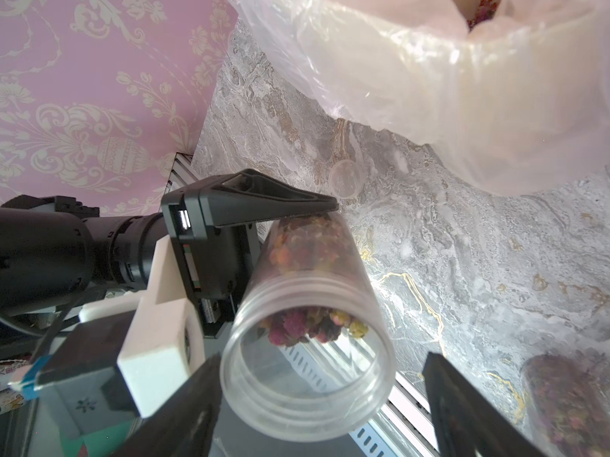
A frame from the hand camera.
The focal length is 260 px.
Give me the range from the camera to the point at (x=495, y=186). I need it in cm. 11.3 centimetres or so.
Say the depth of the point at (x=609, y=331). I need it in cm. The point at (x=609, y=331) sits about 22.4 centimetres away.
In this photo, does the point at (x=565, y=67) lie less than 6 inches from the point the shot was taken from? Yes.
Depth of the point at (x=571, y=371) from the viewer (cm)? The point at (x=571, y=371) sits about 22.5 centimetres away.
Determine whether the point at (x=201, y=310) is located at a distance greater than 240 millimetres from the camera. No.
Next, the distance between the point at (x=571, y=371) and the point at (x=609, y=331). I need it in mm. About 51 millimetres.
